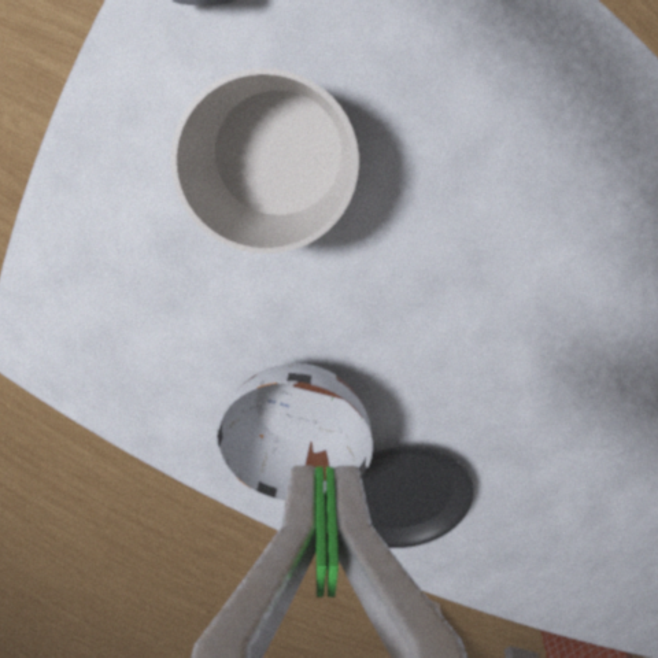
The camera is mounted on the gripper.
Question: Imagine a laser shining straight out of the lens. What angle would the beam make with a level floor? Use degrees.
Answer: Roughly 65°.

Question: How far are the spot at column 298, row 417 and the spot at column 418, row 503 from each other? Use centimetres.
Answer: Roughly 20.7 cm.

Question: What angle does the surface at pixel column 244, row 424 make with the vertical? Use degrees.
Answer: Roughly 32°.

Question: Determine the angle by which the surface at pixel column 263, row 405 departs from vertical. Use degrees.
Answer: Roughly 89°.

